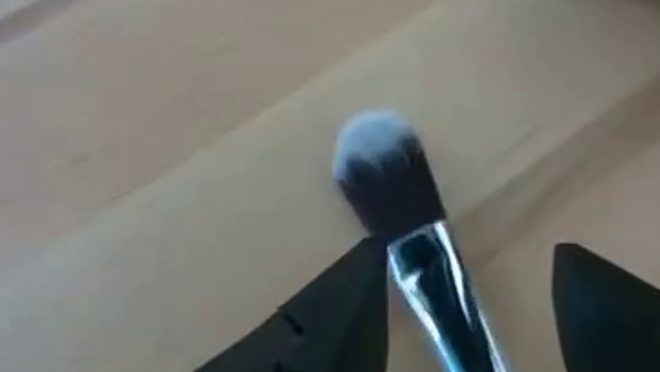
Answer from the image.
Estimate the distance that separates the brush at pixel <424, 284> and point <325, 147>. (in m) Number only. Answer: 0.037
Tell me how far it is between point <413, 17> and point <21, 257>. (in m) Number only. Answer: 0.097
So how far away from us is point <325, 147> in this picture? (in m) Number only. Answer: 0.132
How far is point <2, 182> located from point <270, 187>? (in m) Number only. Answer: 0.055
